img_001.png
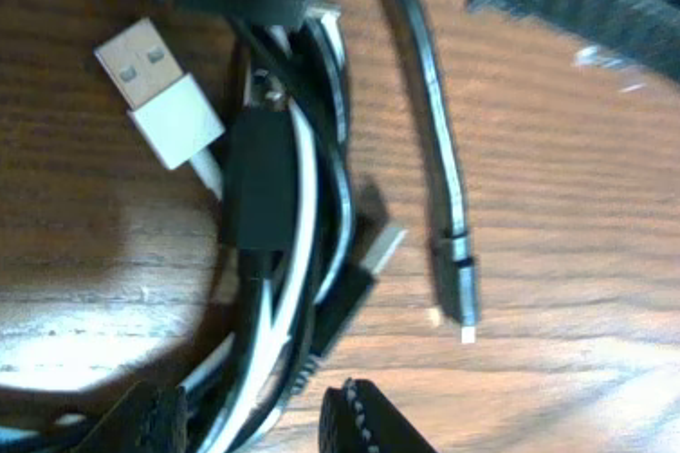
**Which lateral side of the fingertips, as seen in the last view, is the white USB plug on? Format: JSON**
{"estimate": "left"}

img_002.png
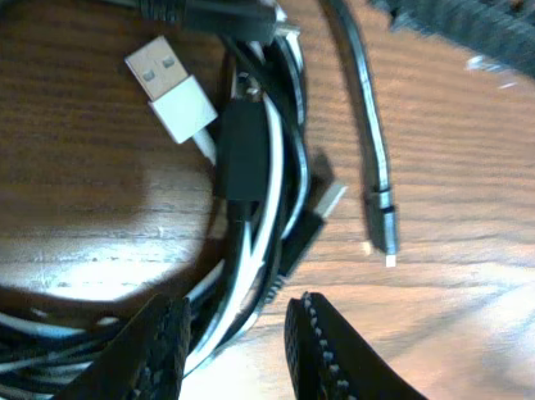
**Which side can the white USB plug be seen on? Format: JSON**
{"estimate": "left"}

